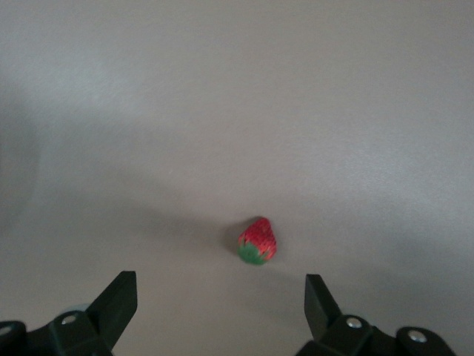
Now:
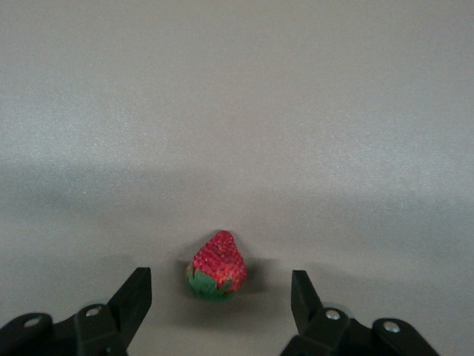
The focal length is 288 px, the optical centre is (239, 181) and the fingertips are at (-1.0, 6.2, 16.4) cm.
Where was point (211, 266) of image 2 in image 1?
[258, 241]
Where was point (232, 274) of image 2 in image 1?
[269, 248]
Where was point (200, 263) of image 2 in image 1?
[250, 237]
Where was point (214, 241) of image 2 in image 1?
[259, 224]
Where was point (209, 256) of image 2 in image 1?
[256, 234]
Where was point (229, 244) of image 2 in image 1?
[269, 228]
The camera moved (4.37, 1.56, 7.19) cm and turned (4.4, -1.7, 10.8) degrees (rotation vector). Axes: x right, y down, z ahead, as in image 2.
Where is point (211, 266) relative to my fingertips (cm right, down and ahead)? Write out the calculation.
In image 1: (258, 241)
Lens distortion: small
Without the rotation = (258, 241) rotated by (-4.4, 1.7, -10.8) degrees = (280, 259)
Parallax in x = 280 - 211 = 69 px
Pixels from centre = 280 - 239 = 41 px
Depth = (focal length * move right - pixels from centre * move ahead) / parallax = (288 * 4.37 - 41 * 7.19) / 69 = (1258.56 - 294.79) / 69 = 963.77 / 69 = 14.0 cm
Right of the camera = (x - centre x) * depth / focal length = (211 - 239) * 14.0 / 288 = -1.4 cm
Down from the camera = (y - centre y) * depth / focal length = (266 - 181) * 14.0 / 288 = 4.1 cm
From the fingertips = (right, down, depth) - fingertips = (-1.4, 4.1, 14.0) - (-1.0, 6.2, 16.4) = (-0.4, -2.1, -2.4) cm
Would the fingertips close on that exact spot? no
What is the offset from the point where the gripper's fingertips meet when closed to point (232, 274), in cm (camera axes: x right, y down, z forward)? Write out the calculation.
In image 1: (269, 248)
Lens distortion: small
Without the rotation = (269, 248) rotated by (-4.4, 1.7, -10.8) degrees = (293, 264)
Parallax in x = 293 - 232 = 61 px
Pixels from centre = 293 - 239 = 54 px
Depth = (focal length * move right - pixels from centre * move ahead) / parallax = (288 * 4.37 - 54 * 7.19) / 61 = (1258.56 - 388.26) / 61 = 870.3 / 61 = 14.3 cm
Right of the camera = (x - centre x) * depth / focal length = (232 - 239) * 14.3 / 288 = -0.3 cm
Down from the camera = (y - centre y) * depth / focal length = (274 - 181) * 14.3 / 288 = 4.6 cm
From the fingertips = (right, down, depth) - fingertips = (-0.3, 4.6, 14.3) - (-1.0, 6.2, 16.4) = (0.7, -1.6, -2.1) cm
Would the fingertips close on that exact spot? maybe
